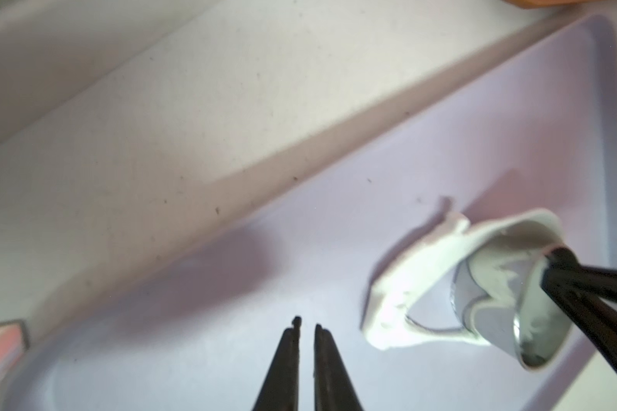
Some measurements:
| approach-axis distance from fingertips to the scrap seen at <410, 286> (meters) | 0.05 |
| L/R of the scrap seen at <410, 286> w.r.t. gripper | right |
